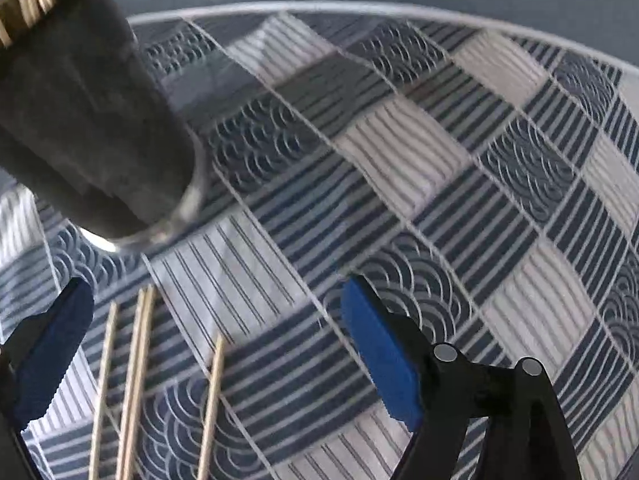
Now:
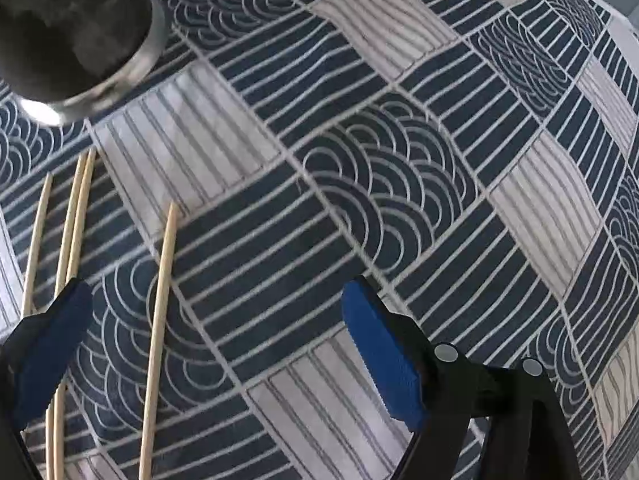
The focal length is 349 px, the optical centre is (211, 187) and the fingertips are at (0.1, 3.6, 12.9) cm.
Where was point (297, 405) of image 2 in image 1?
out of view
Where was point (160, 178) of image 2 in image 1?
[209, 313]
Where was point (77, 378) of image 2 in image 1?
[143, 459]
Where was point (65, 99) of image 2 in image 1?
[122, 237]
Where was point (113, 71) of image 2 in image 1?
[164, 216]
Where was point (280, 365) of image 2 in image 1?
[301, 453]
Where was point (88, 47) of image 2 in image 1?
[139, 202]
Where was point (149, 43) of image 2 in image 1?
[194, 183]
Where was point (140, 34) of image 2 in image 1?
[185, 180]
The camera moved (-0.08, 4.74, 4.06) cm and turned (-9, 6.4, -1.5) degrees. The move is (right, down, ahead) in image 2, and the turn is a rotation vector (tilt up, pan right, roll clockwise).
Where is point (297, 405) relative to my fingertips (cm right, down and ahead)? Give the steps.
Match in image 1: out of view, so can't triangulate
Estimated depth: about 12.0 cm
Right of the camera: about 3.5 cm
Down from the camera: about 8.9 cm
From the fingertips = (right, down, depth) - fingertips = (3.5, 8.9, 12.0) - (0.1, 3.6, 12.9) = (3.4, 5.3, -0.9) cm
Would the fingertips close on that exact spot? no
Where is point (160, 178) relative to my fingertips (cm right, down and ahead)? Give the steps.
Match in image 1: (209, 313)
Lens distortion: too large to triangulate
Estimated depth: about 16.7 cm
Right of the camera = (x - centre x) * depth / focal length = (160 - 211) * 16.7 / 349 = -2.4 cm
Down from the camera = (y - centre y) * depth / focal length = (178 - 187) * 16.7 / 349 = -0.4 cm
From the fingertips = (right, down, depth) - fingertips = (-2.4, -0.4, 16.7) - (0.1, 3.6, 12.9) = (-2.5, -4.0, 3.8) cm
Would the fingertips close on that exact spot? no
